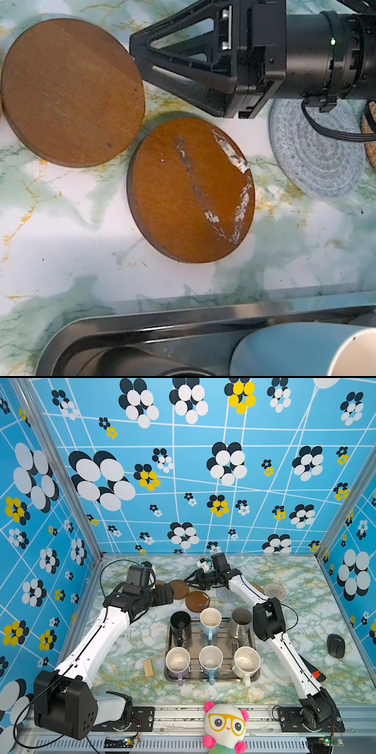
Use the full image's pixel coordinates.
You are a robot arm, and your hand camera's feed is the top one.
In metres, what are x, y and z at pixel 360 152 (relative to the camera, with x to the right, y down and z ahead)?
(0.163, -0.033, 0.433)

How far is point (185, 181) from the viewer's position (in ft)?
1.074

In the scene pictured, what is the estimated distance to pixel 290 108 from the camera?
401 mm

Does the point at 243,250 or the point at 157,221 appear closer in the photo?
the point at 157,221

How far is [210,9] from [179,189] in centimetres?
12.4

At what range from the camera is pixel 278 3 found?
0.902ft

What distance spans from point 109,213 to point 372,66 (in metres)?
0.203

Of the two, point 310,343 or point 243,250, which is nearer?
point 310,343

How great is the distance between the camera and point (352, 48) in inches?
11.57

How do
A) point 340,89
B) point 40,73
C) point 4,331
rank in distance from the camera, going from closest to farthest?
point 4,331 < point 40,73 < point 340,89

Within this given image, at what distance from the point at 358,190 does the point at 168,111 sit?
20.5cm

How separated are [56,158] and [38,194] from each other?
1.09 inches

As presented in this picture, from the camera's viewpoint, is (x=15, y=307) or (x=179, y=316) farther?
(x=179, y=316)

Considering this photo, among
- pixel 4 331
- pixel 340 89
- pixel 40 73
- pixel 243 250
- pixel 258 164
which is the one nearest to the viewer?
pixel 4 331

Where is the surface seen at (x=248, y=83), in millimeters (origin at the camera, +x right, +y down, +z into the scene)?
(38, -66, 285)

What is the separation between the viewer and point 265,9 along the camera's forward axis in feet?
0.901

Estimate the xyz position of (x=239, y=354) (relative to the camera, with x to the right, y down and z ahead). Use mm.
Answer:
(35, 113, 316)

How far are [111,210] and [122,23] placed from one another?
0.492 ft

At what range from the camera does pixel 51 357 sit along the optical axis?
25.5 cm

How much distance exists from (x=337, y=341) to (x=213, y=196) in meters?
0.130

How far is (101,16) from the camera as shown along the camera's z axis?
33.3cm

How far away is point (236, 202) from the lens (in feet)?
1.136

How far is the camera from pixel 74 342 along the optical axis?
0.264 metres
